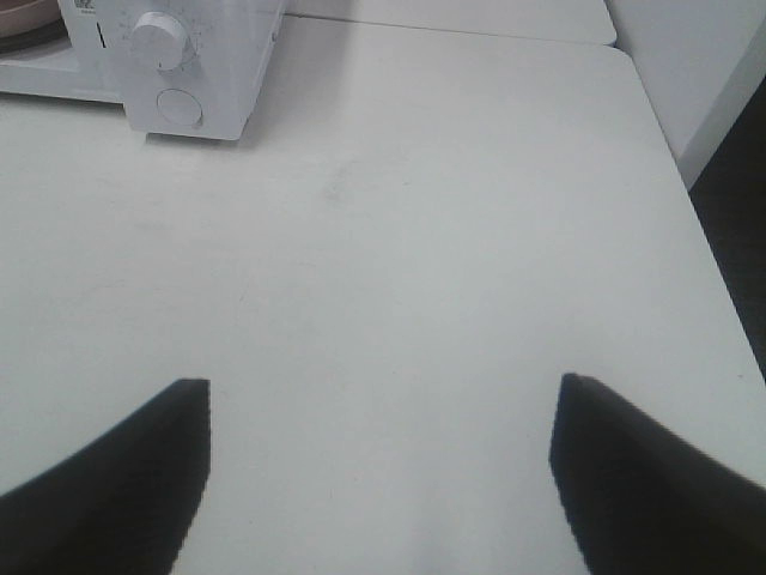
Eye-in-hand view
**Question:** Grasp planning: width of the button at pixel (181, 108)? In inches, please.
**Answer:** It's about 1.4 in across.

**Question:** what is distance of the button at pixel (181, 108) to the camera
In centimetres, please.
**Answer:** 49.0 cm from the camera.

